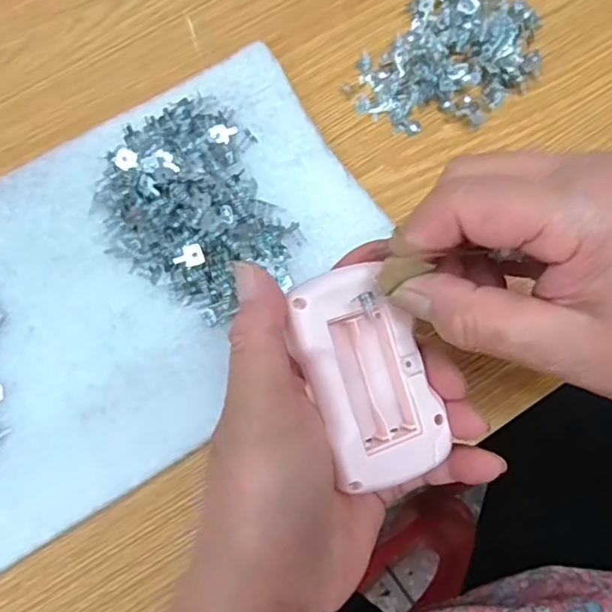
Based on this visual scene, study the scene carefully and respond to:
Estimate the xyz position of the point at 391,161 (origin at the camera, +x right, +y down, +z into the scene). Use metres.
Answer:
(0.049, -0.083, 0.341)

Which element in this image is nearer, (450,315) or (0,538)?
(450,315)

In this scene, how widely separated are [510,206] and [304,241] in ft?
0.49

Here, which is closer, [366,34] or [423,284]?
[423,284]

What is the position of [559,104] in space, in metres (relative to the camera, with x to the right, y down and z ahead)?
(0.152, -0.120, 0.353)

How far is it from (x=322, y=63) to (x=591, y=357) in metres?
0.26

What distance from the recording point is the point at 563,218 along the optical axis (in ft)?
0.58

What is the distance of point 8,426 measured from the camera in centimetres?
29.8

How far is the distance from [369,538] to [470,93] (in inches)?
10.06

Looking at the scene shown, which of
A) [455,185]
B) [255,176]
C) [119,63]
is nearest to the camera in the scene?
[455,185]

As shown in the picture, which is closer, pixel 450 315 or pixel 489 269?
pixel 450 315

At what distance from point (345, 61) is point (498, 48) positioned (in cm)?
9.2

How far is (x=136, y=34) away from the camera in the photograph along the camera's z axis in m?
0.37

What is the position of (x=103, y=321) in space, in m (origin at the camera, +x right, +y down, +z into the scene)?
(-0.104, 0.008, 0.310)

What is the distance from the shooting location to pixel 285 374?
0.21m

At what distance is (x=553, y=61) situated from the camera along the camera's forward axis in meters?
0.36

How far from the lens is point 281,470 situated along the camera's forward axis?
0.20m

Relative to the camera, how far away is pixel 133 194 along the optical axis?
0.32m

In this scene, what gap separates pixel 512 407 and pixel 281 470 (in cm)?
13.8

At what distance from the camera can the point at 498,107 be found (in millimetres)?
351

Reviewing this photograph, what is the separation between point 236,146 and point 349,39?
111 millimetres

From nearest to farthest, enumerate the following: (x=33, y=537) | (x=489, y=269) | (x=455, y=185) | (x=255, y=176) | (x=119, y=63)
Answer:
(x=455, y=185), (x=489, y=269), (x=33, y=537), (x=255, y=176), (x=119, y=63)

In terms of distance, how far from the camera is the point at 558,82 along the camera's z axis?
1.169 feet
